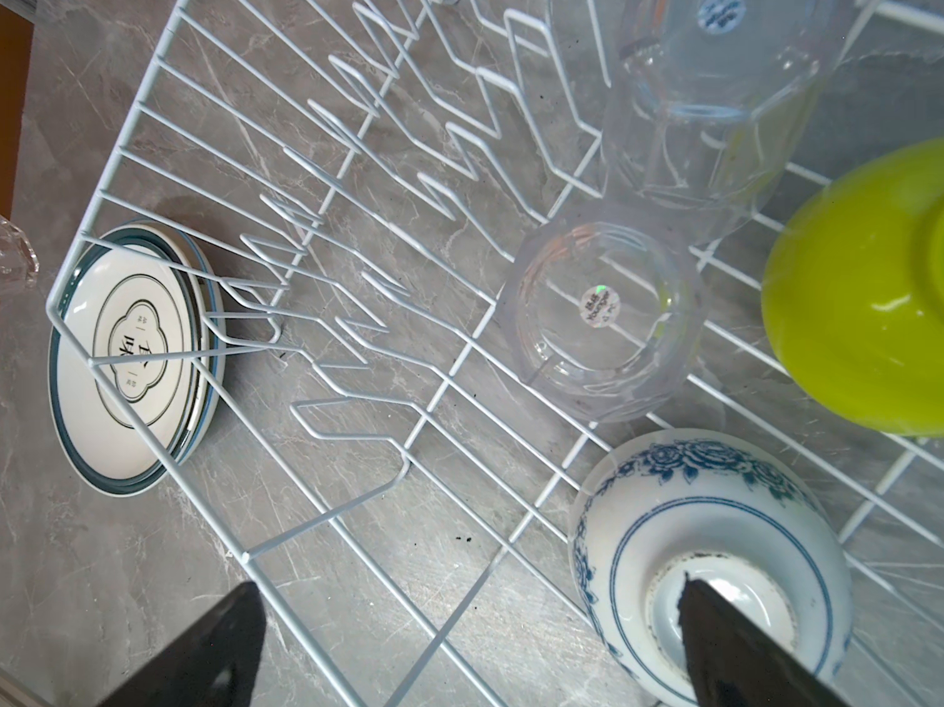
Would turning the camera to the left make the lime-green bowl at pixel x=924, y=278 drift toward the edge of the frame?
Yes
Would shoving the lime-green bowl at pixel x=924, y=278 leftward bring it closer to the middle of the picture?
Yes
